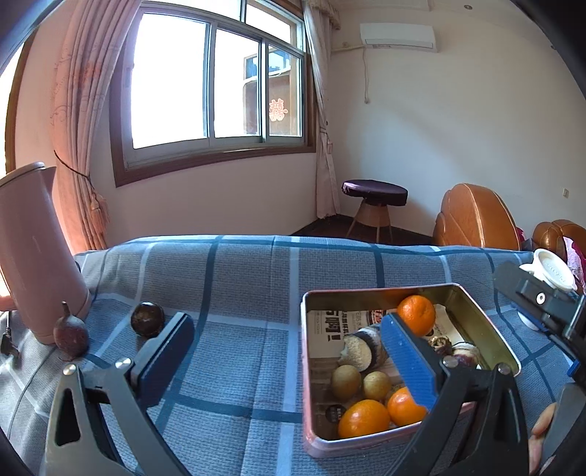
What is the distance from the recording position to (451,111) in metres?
1.436

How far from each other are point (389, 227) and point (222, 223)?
5.051ft

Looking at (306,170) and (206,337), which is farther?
(306,170)

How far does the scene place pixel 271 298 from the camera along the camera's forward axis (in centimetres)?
25.5

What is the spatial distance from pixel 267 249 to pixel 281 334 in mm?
105

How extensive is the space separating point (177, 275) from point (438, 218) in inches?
85.52

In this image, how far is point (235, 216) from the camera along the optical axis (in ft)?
4.855

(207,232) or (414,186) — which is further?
(414,186)

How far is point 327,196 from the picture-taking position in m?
2.309

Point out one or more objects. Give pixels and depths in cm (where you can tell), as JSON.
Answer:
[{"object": "stool", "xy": [373, 198], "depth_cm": 174.4}, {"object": "metal tin", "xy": [307, 366], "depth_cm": 14.3}, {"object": "pink kettle", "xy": [33, 249]}, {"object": "white lidded mug", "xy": [549, 271]}]

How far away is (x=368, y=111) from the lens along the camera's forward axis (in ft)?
6.305

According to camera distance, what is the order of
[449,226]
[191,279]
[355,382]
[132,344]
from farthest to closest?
[449,226] > [191,279] > [132,344] > [355,382]

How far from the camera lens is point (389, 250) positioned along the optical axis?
0.274m

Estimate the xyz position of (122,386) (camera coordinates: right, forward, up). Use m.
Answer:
(-0.054, 0.048, -0.045)

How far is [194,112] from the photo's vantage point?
106.8 centimetres

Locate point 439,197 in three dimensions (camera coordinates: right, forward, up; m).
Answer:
(1.595, 1.897, 0.553)

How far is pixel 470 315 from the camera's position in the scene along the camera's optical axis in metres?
0.187

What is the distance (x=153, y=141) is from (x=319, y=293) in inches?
46.92
